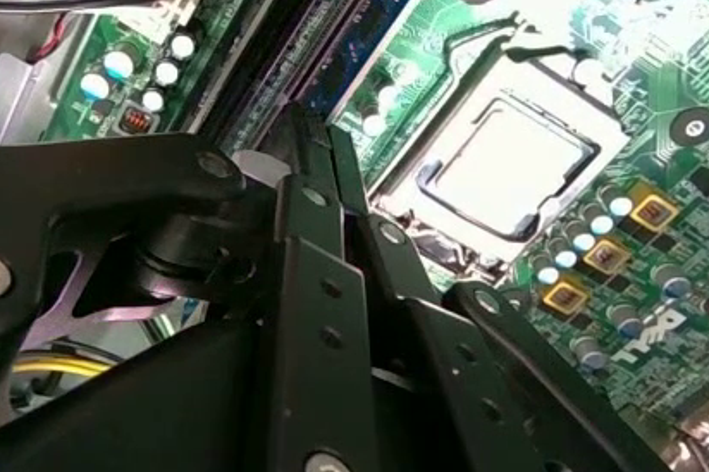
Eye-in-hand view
Query: Depth of the processor socket near <518, 142> from the viewer, in cm?
Result: 18.9 cm.
Query: need width of the processor socket near <518, 142>
Answer in cm.
Result: 5.6 cm.
